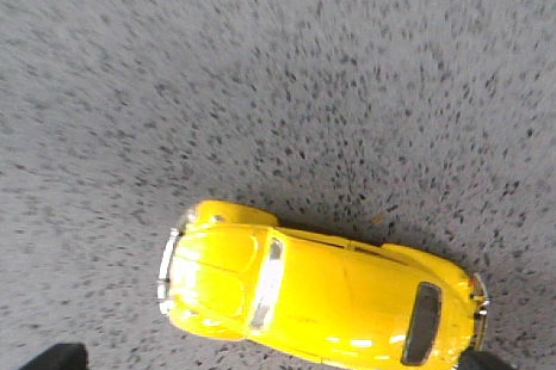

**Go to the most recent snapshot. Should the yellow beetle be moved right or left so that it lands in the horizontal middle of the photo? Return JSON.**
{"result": "left"}

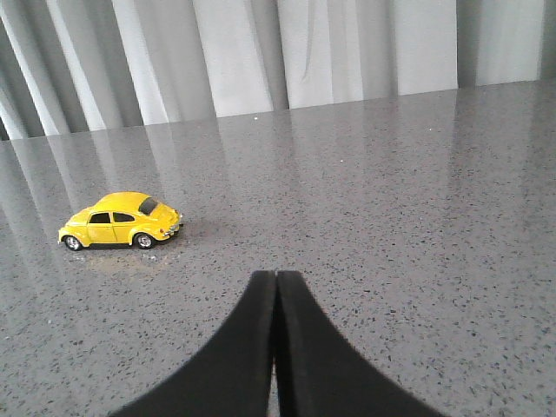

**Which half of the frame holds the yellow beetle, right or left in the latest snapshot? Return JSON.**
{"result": "left"}

